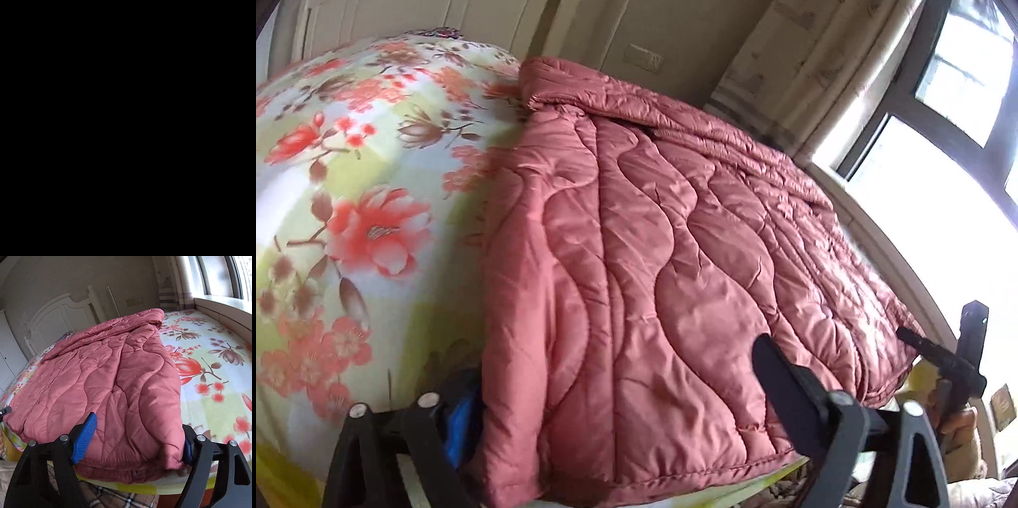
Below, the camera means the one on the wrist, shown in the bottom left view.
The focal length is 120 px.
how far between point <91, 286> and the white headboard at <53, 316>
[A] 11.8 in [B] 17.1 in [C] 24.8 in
[C] 24.8 in
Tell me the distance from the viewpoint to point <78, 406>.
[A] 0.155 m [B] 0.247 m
[A] 0.155 m
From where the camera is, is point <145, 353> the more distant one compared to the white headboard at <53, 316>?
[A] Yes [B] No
[B] No
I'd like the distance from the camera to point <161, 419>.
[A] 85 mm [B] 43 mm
[A] 85 mm
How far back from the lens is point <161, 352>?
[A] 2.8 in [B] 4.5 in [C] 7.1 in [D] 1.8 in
[C] 7.1 in
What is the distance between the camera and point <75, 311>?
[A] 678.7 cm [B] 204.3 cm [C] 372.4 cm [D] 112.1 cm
[D] 112.1 cm
